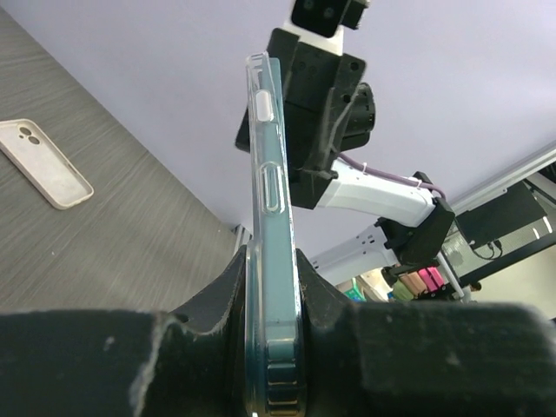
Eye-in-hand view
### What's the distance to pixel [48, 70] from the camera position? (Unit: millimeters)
Approximately 631 mm

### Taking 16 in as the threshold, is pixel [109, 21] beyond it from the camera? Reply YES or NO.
YES

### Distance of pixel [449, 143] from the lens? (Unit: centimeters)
Approximately 77.6 cm

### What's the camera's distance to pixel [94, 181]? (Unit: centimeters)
Approximately 57.6 cm

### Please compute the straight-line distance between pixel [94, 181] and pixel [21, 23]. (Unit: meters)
Approximately 0.397 m

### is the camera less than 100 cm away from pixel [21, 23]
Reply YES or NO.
YES

